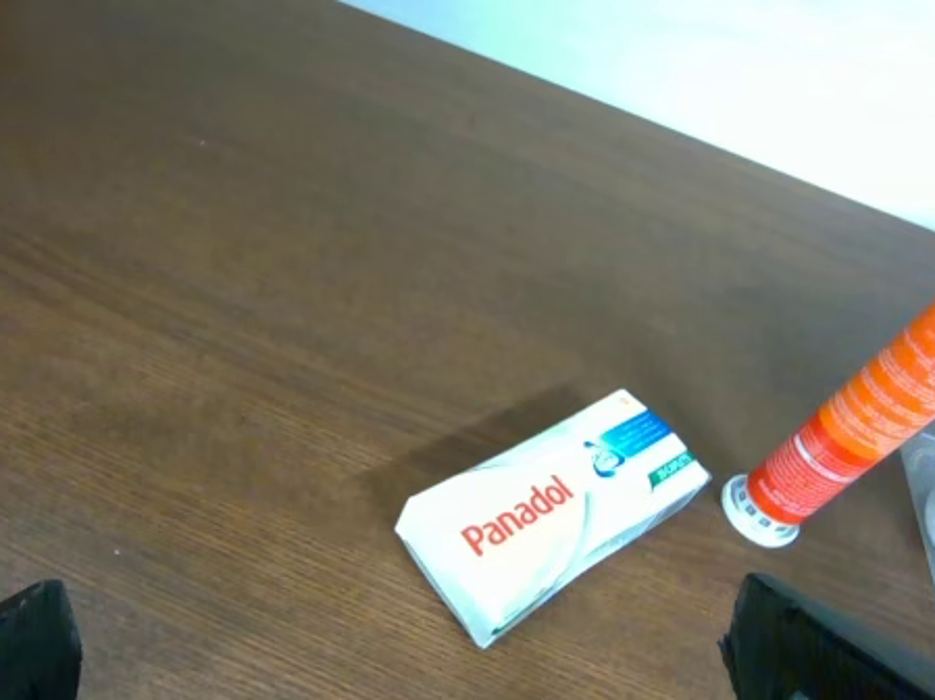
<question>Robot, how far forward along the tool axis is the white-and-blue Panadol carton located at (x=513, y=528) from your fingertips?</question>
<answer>11.4 cm</answer>
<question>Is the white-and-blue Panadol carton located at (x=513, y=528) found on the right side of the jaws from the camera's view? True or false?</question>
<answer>true</answer>
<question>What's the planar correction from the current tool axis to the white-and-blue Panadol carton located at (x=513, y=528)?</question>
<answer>right by 3.6 cm, then down by 7.6 cm</answer>
